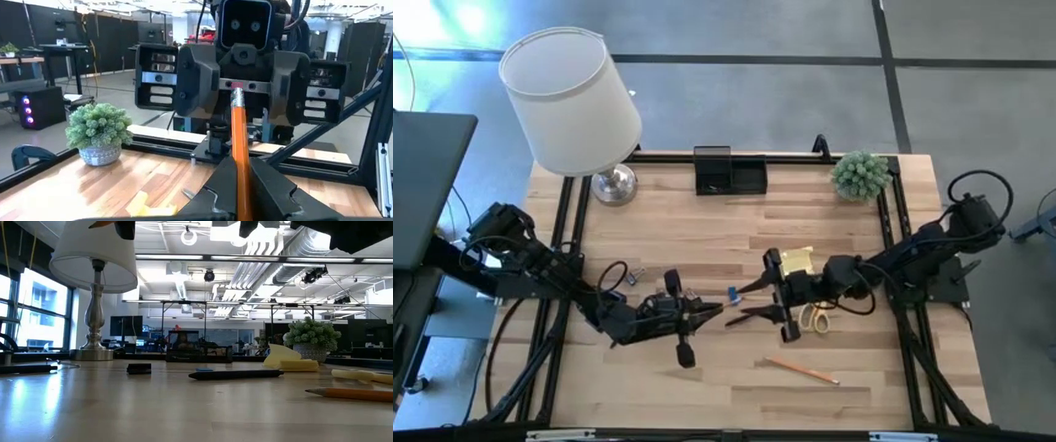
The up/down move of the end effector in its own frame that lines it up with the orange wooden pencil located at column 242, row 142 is 1.2 centimetres up.
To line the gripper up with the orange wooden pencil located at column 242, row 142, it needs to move 0.3 centimetres to the left.
